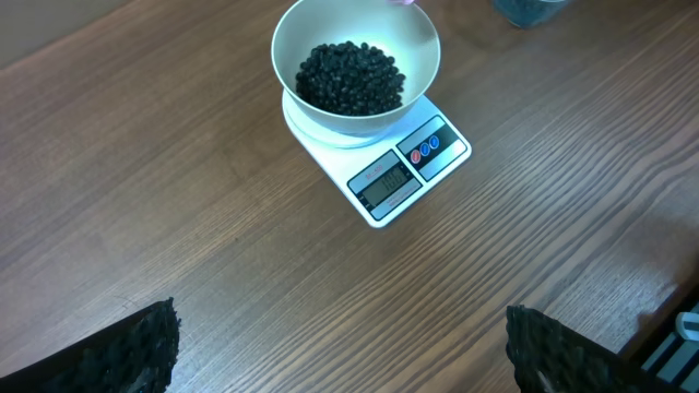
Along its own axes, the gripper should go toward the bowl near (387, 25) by 41 mm to the right and 71 mm up.
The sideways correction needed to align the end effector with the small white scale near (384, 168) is 38 mm to the right.
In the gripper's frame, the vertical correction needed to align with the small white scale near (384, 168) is 72 mm down.
